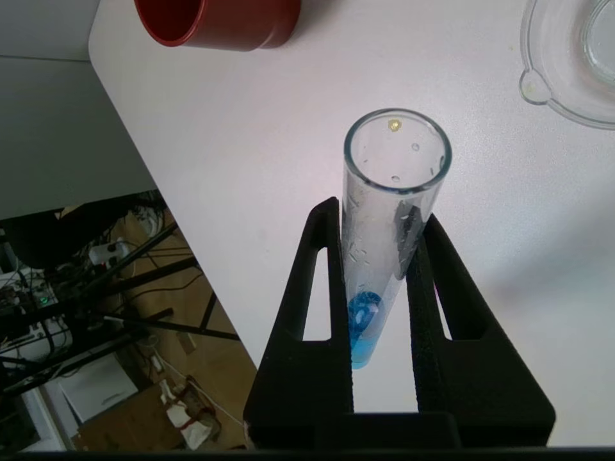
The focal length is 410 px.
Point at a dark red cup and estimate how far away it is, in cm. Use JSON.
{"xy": [220, 22], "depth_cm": 25.6}
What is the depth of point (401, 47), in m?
0.273
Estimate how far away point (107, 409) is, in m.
2.188
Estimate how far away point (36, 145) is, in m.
0.622
